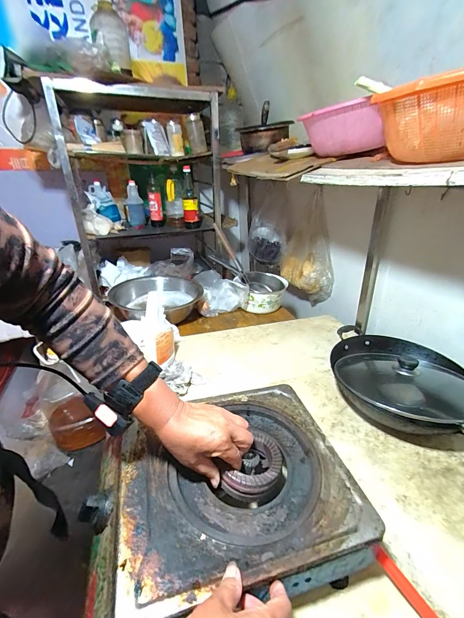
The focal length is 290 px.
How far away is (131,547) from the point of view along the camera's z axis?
339 millimetres

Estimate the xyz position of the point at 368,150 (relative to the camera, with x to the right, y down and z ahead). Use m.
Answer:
(0.363, -0.422, 0.777)

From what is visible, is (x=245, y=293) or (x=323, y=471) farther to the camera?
(x=245, y=293)

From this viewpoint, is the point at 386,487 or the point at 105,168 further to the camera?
the point at 105,168

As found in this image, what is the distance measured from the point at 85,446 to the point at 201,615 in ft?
4.426

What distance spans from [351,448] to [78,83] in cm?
147.7

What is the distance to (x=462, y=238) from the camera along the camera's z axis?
0.741m

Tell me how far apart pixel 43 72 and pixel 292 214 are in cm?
109.2

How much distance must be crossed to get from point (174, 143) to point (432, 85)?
1.162 meters

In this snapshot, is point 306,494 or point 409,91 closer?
point 306,494

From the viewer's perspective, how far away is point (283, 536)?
35.5 cm

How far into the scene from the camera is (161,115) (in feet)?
4.883

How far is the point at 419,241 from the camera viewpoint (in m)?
0.858

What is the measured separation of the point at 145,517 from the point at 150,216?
1.366 meters

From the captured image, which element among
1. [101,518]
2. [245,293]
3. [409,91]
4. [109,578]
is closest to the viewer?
[109,578]

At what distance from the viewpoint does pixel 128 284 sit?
3.560 feet

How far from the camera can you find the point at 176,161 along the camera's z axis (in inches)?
52.40

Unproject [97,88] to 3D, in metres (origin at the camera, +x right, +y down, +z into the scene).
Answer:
(-0.507, -0.831, 1.125)

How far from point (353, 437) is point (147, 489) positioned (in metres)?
0.433

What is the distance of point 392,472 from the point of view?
1.779 feet

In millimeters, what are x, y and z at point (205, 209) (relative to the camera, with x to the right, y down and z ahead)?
(-160, -595, 1766)

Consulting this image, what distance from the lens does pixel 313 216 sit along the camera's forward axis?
125.5cm

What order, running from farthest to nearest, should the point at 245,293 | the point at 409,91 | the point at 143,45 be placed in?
the point at 143,45 → the point at 245,293 → the point at 409,91
